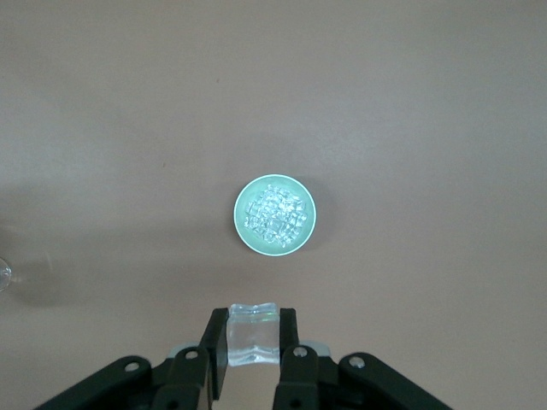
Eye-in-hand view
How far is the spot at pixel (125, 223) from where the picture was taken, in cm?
60 cm

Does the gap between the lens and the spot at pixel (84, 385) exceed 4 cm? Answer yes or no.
yes

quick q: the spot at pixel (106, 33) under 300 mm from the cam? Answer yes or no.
no

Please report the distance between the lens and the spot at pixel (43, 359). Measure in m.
0.63 m

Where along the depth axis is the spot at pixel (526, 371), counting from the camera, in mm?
610 mm

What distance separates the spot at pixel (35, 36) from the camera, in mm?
574 mm

